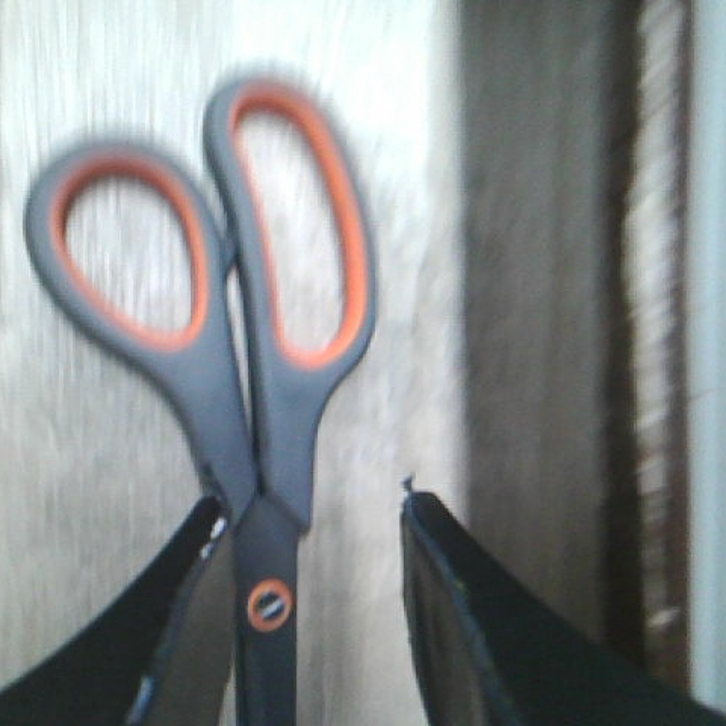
How much left-right adjustment before the fingers are lined up with the scissors in m? Answer in a sentence.
The left/right gap between the gripper fingers and the scissors measures 0.017 meters to the left.
Along the approach axis only, how far from the fingertips to the scissors in m? Answer in a sentence.
Only counting the approach direction, the scissors is forward of the fingertip plane by 0.059 meters.
